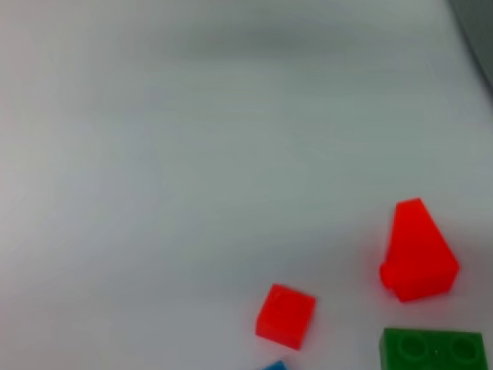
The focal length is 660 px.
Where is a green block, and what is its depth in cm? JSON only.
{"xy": [417, 358], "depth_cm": 20.2}
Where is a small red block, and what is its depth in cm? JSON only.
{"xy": [284, 320], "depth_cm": 20.8}
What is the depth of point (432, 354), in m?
0.203
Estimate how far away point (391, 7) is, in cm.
33.8
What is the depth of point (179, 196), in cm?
25.0
